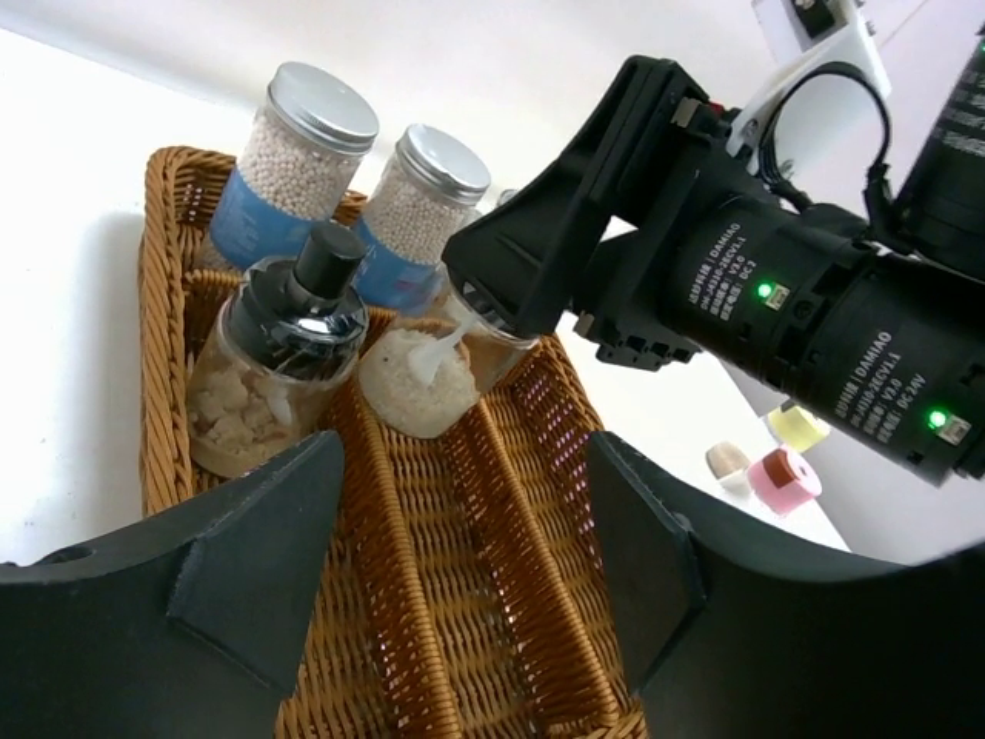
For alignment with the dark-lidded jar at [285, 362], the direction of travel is left.
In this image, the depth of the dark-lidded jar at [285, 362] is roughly 0.254 metres.
